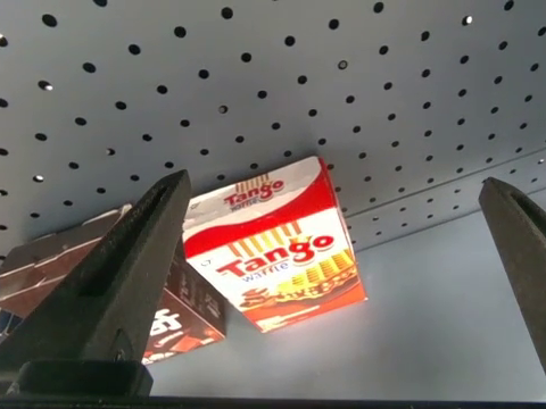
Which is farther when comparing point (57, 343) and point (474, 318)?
point (474, 318)

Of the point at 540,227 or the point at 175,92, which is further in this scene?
the point at 175,92

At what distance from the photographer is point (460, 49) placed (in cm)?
21.5

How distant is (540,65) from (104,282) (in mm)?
277

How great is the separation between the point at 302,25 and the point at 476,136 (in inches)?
6.26

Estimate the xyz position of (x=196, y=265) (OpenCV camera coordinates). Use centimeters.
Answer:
(-4.7, 3.8, 23.7)

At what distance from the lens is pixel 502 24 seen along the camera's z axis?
20.7 centimetres

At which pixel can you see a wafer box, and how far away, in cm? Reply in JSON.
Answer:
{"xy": [284, 250], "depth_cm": 24.7}

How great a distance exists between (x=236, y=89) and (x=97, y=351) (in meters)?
0.172

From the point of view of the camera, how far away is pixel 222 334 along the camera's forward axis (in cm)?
33.7

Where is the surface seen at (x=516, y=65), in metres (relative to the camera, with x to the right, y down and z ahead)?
(0.157, -0.090, 0.227)

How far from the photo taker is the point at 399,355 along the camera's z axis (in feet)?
0.923

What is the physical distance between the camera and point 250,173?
0.268m

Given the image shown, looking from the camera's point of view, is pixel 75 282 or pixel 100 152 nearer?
pixel 75 282

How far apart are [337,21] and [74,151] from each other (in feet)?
0.552

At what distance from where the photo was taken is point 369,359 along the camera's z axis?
0.287m

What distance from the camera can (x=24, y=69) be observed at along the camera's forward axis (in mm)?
191

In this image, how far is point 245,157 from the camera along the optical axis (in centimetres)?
25.7
